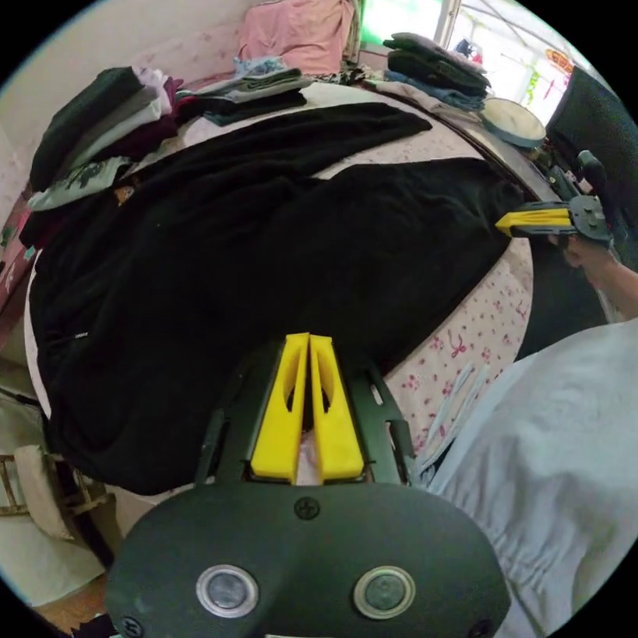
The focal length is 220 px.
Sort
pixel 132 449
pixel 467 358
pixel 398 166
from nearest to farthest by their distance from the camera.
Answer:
pixel 132 449, pixel 467 358, pixel 398 166

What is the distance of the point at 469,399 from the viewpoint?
0.691 ft

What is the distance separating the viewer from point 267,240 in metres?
0.26

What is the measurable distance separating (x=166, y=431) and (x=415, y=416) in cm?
26.4

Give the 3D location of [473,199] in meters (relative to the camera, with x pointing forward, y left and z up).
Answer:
(0.338, -0.306, 0.243)

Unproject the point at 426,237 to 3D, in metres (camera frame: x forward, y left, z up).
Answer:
(0.283, -0.153, 0.117)

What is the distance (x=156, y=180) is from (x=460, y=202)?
1.741ft

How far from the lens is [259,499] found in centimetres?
4.3

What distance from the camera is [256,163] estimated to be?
0.30 metres

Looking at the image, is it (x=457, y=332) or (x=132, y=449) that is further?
(x=457, y=332)

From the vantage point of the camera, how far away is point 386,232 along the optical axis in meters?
0.28

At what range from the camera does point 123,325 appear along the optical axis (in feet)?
0.65

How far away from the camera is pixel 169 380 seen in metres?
0.19

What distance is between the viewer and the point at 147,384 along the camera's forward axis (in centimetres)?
18.7

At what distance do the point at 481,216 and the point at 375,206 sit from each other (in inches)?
8.78

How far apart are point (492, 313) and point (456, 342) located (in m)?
0.09

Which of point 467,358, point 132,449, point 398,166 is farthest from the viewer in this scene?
point 398,166

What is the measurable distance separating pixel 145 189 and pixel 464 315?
1.721ft

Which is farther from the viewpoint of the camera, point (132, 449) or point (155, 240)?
point (155, 240)

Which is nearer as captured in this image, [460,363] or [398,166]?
[460,363]

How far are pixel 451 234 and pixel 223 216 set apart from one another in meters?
0.33

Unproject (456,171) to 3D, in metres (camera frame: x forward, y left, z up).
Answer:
(0.368, -0.304, 0.329)

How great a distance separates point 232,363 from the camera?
0.678 ft
